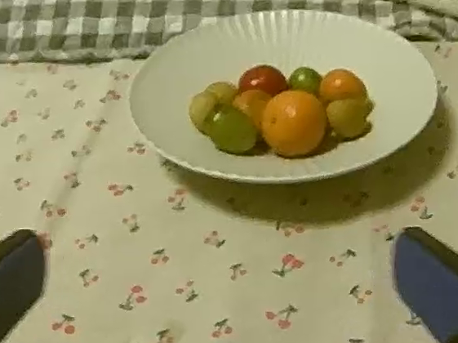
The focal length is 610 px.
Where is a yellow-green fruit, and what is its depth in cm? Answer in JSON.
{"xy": [349, 117], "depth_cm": 38.1}
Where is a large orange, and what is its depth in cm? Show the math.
Pixel: (294, 120)
Endpoints: (293, 91), (293, 157)
Span in the image = 157 − 91 = 66 px
Physical span ≈ 4.1 cm
Distance from the camera = focal length × physical span / span in the image = 610 × 4.1 / 66 = 37.9 cm
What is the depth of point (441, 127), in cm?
40.9
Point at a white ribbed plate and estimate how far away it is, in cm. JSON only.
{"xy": [290, 39], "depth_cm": 48.6}
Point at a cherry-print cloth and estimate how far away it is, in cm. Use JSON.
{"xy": [185, 287], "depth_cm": 32.1}
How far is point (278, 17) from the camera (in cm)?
49.9
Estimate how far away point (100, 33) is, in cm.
53.0
